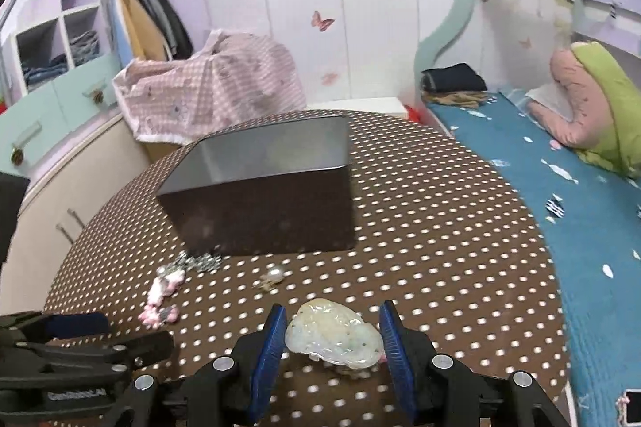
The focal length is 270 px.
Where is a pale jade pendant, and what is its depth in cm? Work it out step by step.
Location: (333, 337)
Endpoints: (327, 363), (348, 307)
Span in the image = √((348 − 327)² + (363 − 307)²) = 60 px
Real span ≈ 2.7 cm
Distance from the camera = focal length × real span ÷ span in the image = 270 × 2.7 ÷ 60 = 12.2 cm
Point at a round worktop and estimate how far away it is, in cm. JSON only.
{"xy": [445, 235], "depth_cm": 19.9}
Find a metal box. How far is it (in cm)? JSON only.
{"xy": [264, 199], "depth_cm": 17.0}
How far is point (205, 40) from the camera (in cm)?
107.6
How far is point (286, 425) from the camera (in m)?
0.12
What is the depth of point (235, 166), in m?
0.17
